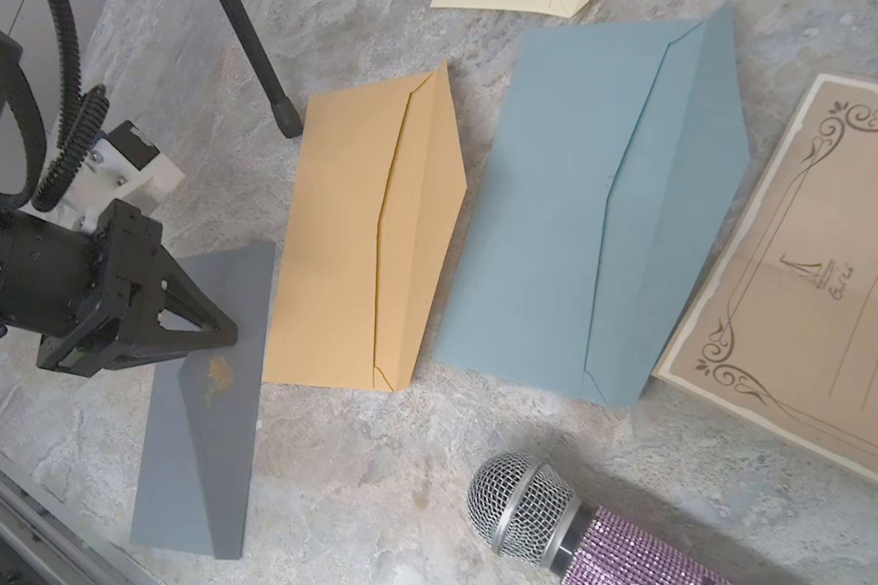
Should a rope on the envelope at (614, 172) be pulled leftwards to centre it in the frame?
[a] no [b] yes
[b]
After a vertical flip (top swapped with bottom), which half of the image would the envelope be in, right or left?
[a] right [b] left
[a]
